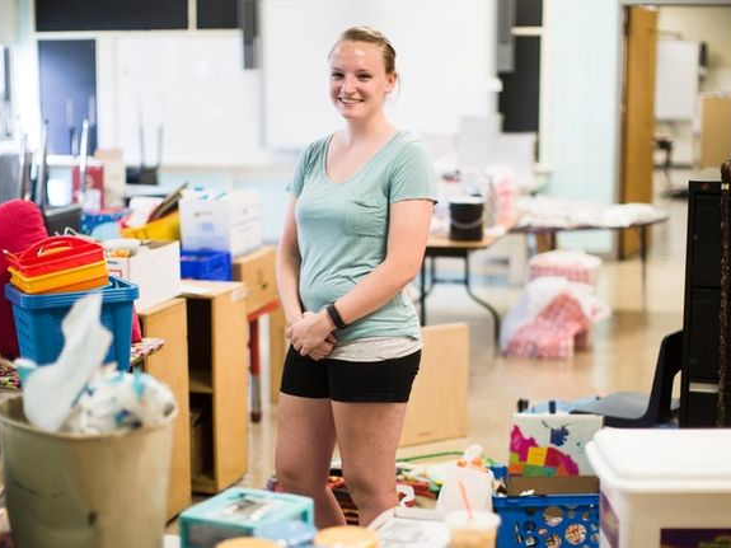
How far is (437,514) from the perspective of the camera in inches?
87.3

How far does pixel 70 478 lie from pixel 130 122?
8237 millimetres

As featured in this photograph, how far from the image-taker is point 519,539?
11.2 ft

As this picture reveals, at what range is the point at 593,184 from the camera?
952cm

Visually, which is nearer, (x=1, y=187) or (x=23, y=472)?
(x=23, y=472)

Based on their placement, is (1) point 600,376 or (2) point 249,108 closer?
(1) point 600,376

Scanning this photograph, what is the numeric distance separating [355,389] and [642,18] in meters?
7.86

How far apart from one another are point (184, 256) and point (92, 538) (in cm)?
286

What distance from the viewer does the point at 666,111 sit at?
1691cm

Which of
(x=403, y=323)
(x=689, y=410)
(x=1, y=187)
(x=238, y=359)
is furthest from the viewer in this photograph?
(x=1, y=187)

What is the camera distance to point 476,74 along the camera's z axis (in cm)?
905

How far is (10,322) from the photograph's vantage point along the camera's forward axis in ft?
10.6

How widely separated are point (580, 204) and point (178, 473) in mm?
4384

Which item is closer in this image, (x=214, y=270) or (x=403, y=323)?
(x=403, y=323)

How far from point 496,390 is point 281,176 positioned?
4.20 meters

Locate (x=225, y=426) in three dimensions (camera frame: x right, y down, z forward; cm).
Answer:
(-50, 54, 438)

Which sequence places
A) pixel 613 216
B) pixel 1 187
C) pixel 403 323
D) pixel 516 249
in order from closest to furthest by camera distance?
pixel 403 323
pixel 1 187
pixel 613 216
pixel 516 249

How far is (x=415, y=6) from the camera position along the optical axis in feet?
29.8

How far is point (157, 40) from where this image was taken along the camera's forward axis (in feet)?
31.5

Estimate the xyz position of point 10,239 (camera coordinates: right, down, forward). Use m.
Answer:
(-0.91, -0.09, 3.14)

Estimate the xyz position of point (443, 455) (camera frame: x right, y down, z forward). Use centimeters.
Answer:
(31, 72, 486)

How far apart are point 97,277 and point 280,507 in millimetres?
1206

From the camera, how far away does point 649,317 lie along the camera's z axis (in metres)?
7.67
